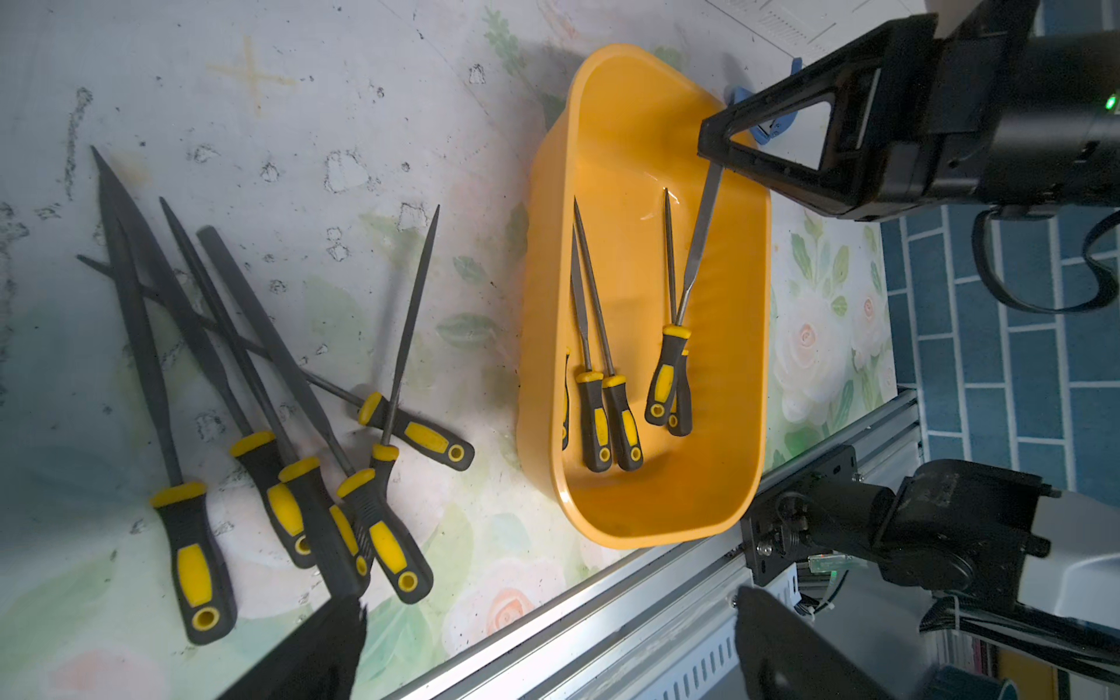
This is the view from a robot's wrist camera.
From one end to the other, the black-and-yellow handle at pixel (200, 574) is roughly 60 mm.
